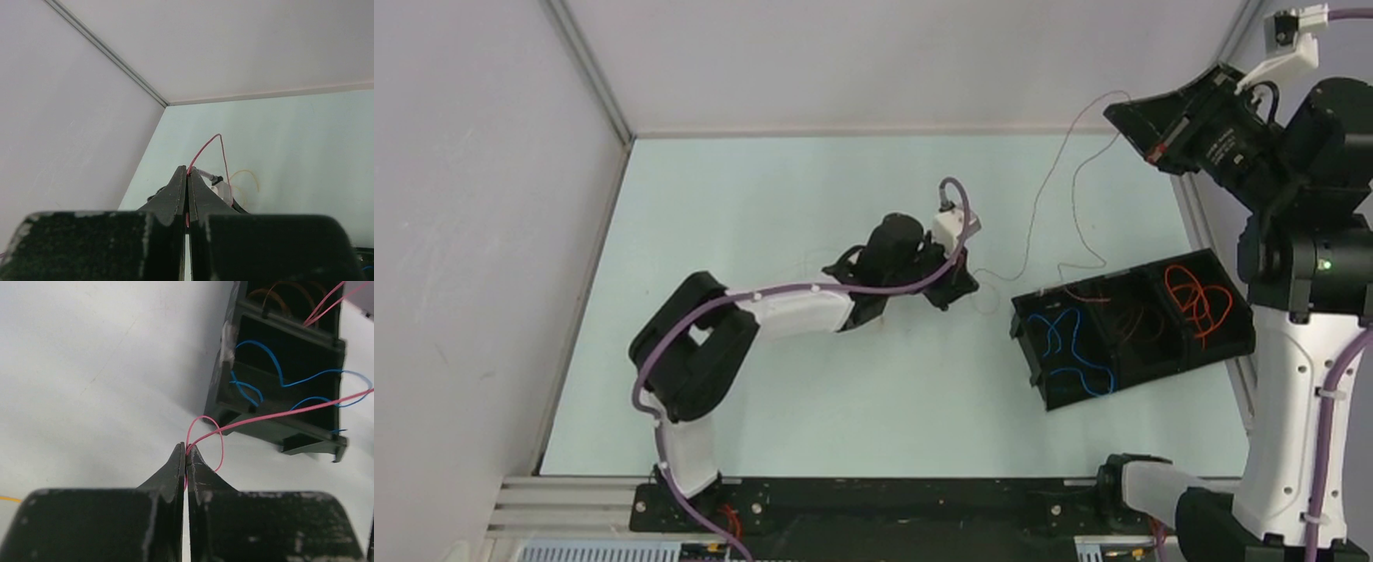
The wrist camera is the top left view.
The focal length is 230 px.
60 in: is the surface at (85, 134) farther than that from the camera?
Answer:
No.
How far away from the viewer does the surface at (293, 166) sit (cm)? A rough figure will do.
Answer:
62 cm.
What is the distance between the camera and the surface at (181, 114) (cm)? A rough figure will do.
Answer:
104 cm.
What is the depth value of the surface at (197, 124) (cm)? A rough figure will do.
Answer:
94 cm.
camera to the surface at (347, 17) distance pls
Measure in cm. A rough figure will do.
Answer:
49 cm.
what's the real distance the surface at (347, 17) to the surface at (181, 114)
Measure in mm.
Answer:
686 mm.
